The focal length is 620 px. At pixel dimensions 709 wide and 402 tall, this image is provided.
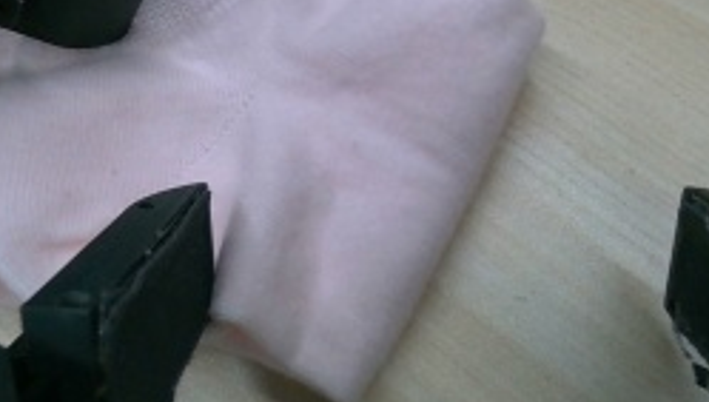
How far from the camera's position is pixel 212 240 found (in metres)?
0.088

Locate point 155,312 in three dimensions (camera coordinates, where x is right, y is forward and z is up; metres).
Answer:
(-0.022, 0.070, -0.012)

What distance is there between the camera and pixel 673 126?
4.79 inches

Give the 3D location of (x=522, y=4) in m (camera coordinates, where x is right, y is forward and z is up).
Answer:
(0.028, 0.100, 0.033)

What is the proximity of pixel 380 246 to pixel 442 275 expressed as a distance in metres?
0.027

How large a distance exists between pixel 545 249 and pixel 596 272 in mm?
10

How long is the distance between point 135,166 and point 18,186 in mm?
18

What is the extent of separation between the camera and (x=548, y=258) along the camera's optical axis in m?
0.115

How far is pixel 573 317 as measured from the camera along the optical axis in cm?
11.0

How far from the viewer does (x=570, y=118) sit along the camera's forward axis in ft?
0.413

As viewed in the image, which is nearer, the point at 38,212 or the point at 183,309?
the point at 183,309

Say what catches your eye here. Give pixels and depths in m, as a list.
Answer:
- light wood table (707,41): 0.129 m

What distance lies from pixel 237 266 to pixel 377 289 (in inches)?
0.82

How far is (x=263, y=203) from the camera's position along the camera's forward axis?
3.67 inches

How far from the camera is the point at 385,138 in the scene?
0.098m

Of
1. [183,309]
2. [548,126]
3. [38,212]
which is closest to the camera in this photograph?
[183,309]

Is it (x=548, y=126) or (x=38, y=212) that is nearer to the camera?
(x=38, y=212)

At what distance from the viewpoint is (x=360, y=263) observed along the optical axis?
0.306ft
